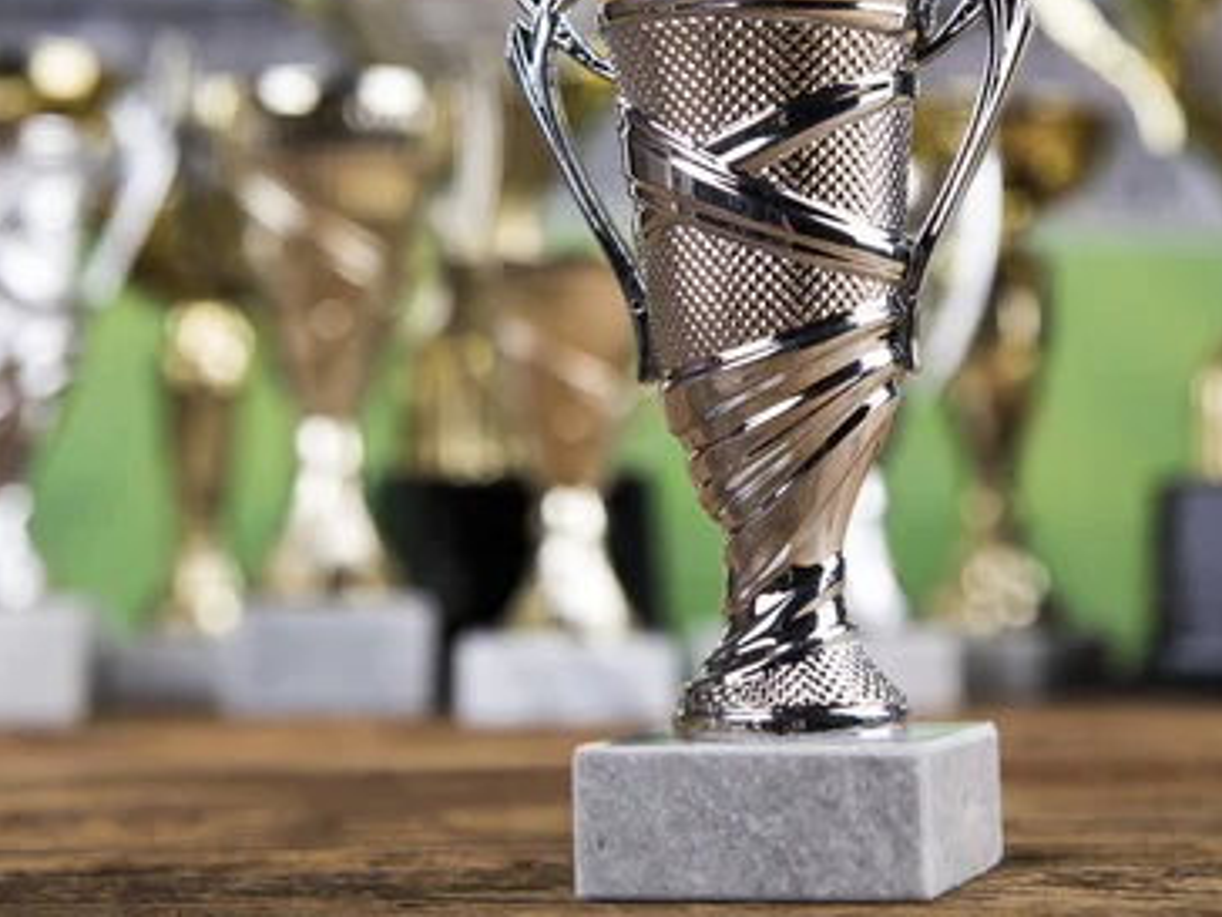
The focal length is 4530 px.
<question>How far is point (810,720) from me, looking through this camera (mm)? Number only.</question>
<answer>869</answer>
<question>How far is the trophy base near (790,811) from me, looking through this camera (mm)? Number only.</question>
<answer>839</answer>
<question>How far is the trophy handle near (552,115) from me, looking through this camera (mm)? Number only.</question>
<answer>872</answer>
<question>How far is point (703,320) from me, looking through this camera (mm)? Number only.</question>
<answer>879</answer>
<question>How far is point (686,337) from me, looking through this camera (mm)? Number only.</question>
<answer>883</answer>
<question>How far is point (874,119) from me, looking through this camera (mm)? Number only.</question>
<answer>876</answer>
